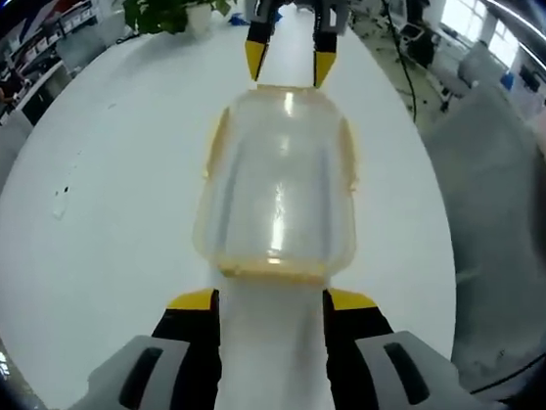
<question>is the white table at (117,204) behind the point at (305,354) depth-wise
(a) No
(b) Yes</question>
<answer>(b) Yes</answer>
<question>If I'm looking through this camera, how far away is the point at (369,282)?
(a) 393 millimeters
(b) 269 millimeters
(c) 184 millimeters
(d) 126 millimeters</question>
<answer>(c) 184 millimeters</answer>
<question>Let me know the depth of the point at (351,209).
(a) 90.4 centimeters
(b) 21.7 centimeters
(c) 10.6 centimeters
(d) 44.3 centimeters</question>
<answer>(b) 21.7 centimeters</answer>
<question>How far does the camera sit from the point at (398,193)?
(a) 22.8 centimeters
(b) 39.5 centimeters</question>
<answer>(a) 22.8 centimeters</answer>
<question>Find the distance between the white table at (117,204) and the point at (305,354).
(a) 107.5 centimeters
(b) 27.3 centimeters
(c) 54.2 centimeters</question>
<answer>(b) 27.3 centimeters</answer>
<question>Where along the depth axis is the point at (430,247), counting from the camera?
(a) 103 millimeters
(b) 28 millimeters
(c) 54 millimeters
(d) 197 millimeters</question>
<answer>(d) 197 millimeters</answer>
